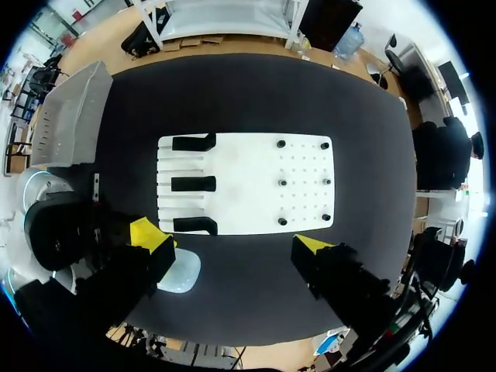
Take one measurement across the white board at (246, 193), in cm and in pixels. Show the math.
True span ≈ 15.7 cm
Edges: (246, 133), (246, 234)
Apparent span = 234 - 133 = 101 px
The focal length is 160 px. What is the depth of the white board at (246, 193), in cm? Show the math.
Distance from the camera = focal length × true span / apparent span = 160 × 15.7 / 101 = 24.9 cm
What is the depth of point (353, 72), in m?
1.02
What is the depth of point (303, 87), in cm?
25.9
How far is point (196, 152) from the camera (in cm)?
24.7
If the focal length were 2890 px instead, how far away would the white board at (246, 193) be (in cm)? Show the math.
Distance from the camera = focal length × true span / apparent span = 2890 × 15.7 / 101 = 449.2 cm
